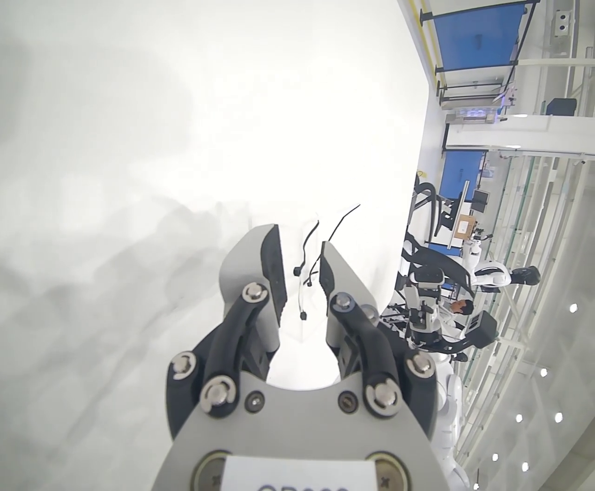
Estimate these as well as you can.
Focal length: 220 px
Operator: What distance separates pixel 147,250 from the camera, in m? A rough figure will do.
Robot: about 0.10m
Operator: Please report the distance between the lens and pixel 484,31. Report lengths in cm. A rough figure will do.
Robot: about 222cm
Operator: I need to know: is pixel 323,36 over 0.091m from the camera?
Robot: yes
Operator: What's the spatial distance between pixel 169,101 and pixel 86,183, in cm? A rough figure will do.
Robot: about 5cm
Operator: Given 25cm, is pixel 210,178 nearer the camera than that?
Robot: yes
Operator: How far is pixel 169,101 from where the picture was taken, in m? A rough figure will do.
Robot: about 0.10m
